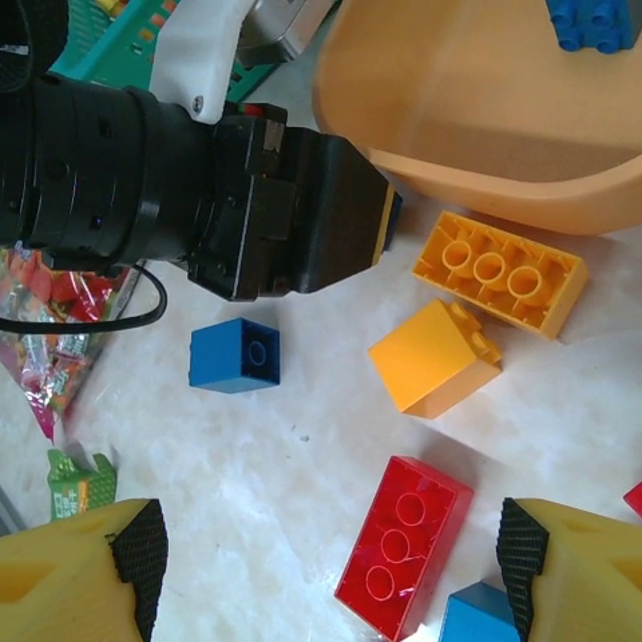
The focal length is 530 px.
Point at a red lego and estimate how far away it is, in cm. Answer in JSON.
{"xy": [417, 511], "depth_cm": 20.8}
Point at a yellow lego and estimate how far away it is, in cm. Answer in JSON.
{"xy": [524, 281], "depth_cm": 20.8}
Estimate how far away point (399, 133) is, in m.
0.273
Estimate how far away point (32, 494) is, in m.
0.406
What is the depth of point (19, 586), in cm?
7.0
